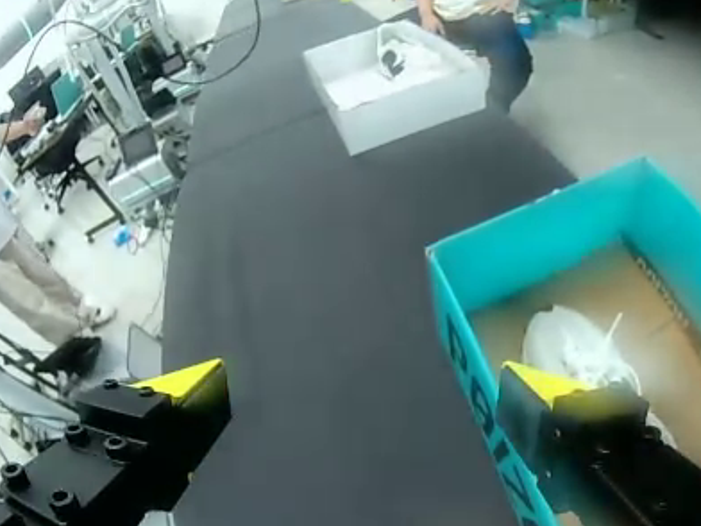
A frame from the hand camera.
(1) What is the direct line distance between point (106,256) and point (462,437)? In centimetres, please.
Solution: 240.5 cm
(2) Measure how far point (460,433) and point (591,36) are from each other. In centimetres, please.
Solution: 328.1 cm
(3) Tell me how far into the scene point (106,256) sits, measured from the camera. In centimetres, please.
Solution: 206.5 cm
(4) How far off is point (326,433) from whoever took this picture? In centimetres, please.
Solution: 40.2 cm
